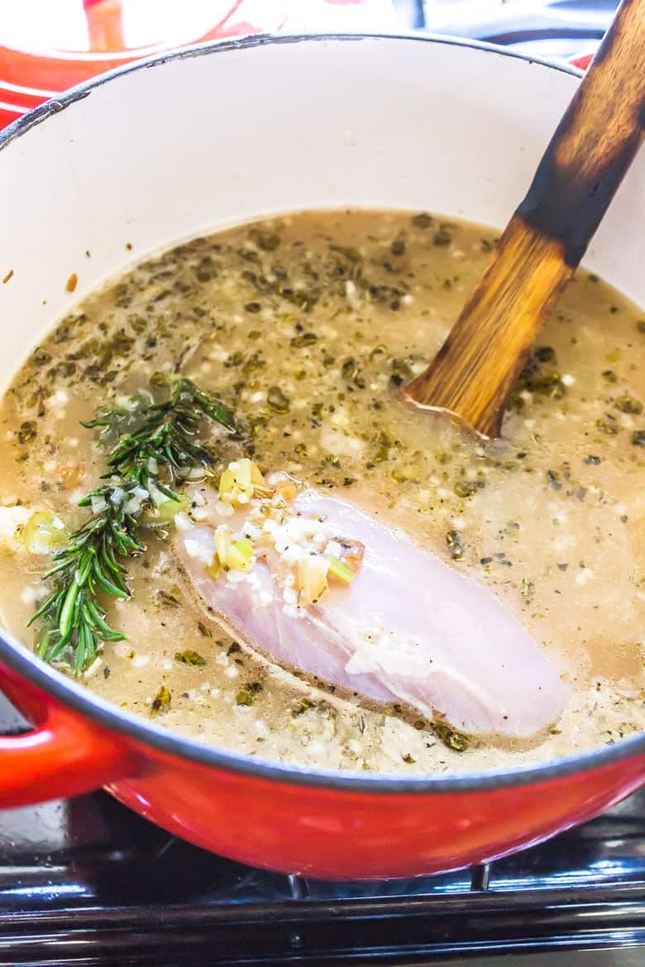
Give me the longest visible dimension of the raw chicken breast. 6.0 inches.
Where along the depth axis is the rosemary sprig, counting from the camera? 21.7 inches.
